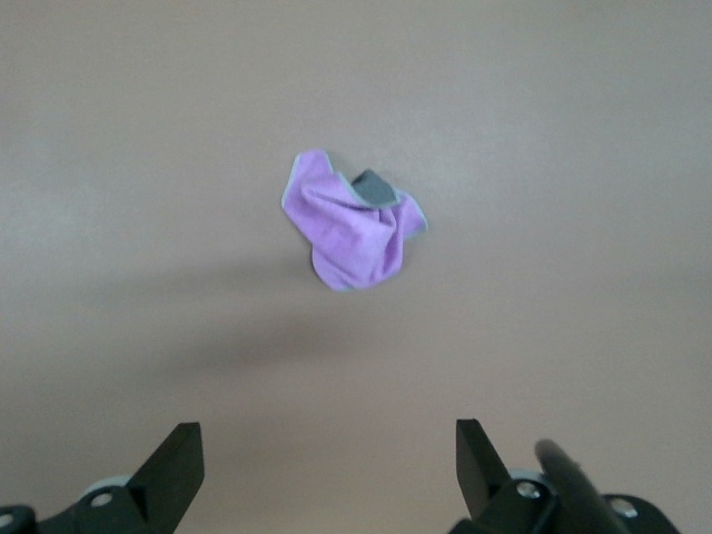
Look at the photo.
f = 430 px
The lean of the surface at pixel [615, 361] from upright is 90°.
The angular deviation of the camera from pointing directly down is 7°.
